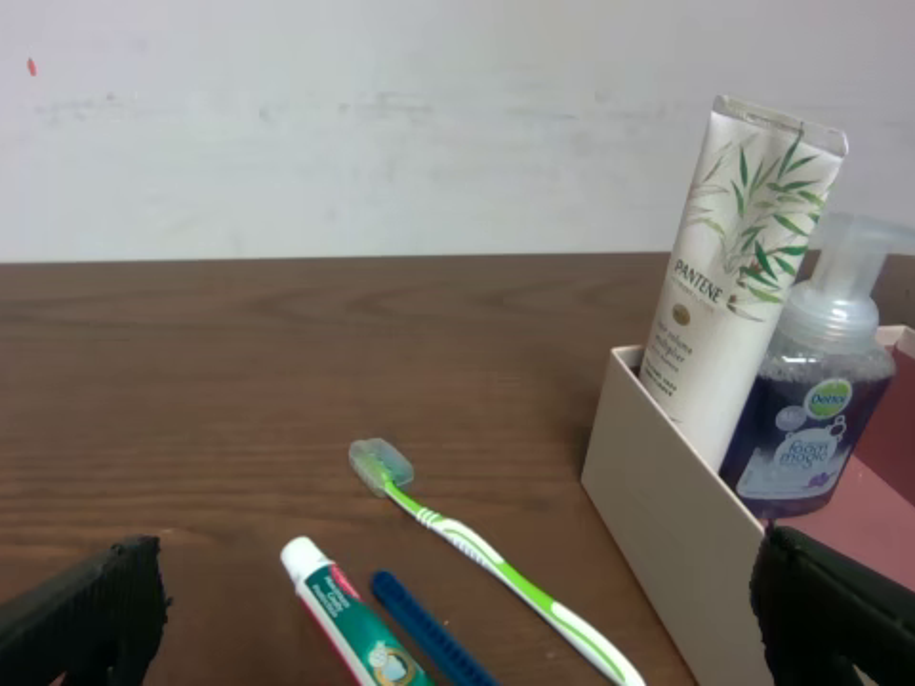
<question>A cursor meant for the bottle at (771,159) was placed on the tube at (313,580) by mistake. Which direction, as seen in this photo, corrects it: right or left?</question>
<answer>right</answer>
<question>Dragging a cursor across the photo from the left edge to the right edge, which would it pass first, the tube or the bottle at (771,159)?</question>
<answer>the tube</answer>
